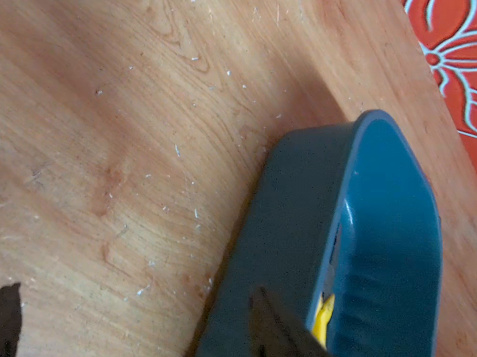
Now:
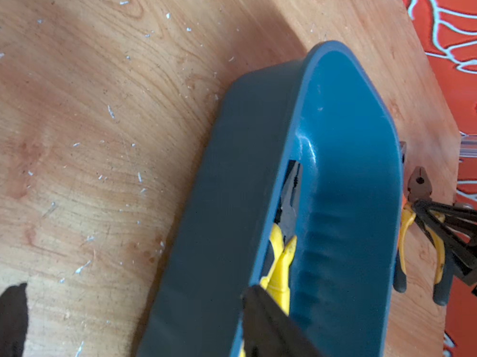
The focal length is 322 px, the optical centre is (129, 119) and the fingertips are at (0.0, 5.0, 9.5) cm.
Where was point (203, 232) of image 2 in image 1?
[253, 273]
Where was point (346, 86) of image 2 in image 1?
[389, 154]
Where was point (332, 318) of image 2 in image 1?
out of view
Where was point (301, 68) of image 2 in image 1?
[352, 132]
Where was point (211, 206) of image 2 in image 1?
[261, 249]
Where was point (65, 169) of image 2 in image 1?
[137, 196]
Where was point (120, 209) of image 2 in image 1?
[177, 240]
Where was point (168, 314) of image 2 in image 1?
[218, 348]
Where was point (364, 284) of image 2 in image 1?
[403, 353]
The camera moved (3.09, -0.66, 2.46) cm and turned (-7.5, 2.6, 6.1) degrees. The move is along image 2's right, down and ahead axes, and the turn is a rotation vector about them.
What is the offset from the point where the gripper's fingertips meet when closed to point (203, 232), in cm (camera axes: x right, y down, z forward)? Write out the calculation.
Same point in image 1: (253, 273)
Lens distortion: small
With the camera's turn undone = (253, 273) rotated by (7.5, -2.6, -6.1) degrees = (243, 210)
Shift in x = 243 - 203 = 40 px
Pixels from centre = 243 - 129 = 114 px
Depth = (focal length * move right - pixels from centre * move ahead) / shift = (322 * 3.09 - 114 * 2.46) / 40 = (994.98 - 280.44) / 40 = 714.54 / 40 = 17.9 cm
Right of the camera ≈ 4.1 cm
Down from the camera ≈ 5.9 cm
From the fingertips = (right, down, depth) - fingertips = (4.1, 5.9, 17.9) - (0.0, 5.0, 9.5) = (4.1, 0.9, 8.4) cm
Between the fingers? no
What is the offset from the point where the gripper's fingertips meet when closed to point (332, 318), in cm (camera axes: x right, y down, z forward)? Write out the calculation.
Same point in image 1: out of view, so can't triangulate
Estimated depth ≈ 23.6 cm
Right of the camera ≈ 14.9 cm
Down from the camera ≈ 13.8 cm
From the fingertips = (right, down, depth) - fingertips = (14.9, 13.8, 23.6) - (0.0, 5.0, 9.5) = (14.9, 8.8, 14.1) cm
Between the fingers? no
